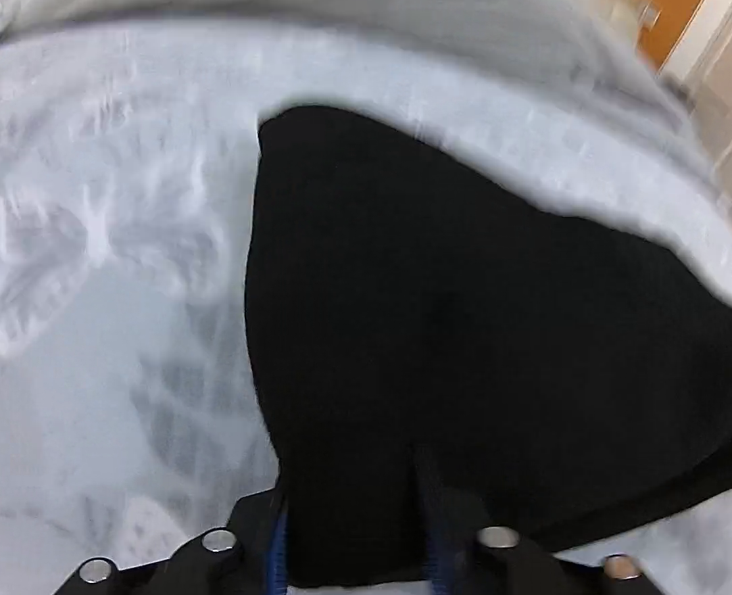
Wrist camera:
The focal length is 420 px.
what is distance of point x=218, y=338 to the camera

171 millimeters

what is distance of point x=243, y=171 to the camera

250 millimeters

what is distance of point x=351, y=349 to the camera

136 millimeters

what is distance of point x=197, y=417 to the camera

146 millimeters

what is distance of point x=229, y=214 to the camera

221 millimeters

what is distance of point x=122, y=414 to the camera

137 millimeters

